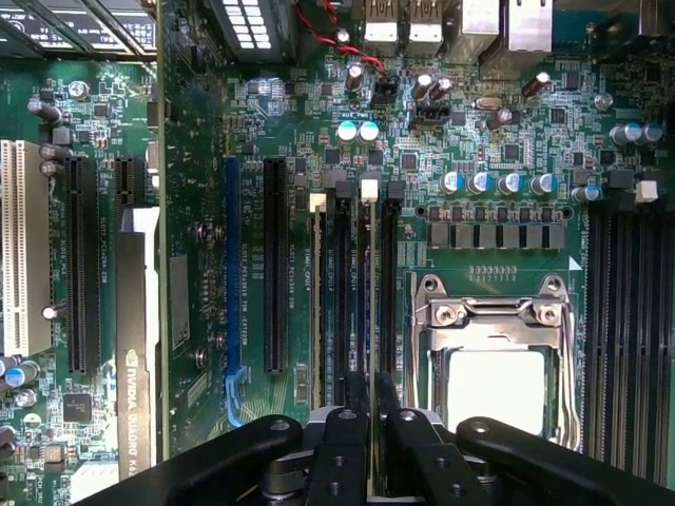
> At which pixel can you see the mobo, and how far away, in cm?
x=506, y=157, 18.2 centimeters
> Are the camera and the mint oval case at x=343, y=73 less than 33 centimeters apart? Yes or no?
I can't see the mint oval case here.
